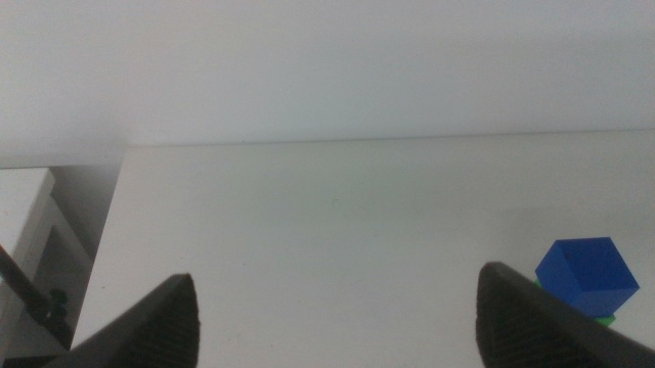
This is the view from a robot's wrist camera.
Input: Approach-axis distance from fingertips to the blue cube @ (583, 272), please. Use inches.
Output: About 8.8 inches along the axis.
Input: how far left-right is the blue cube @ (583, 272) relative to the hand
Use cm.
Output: Probably 20.3 centimetres to the right.
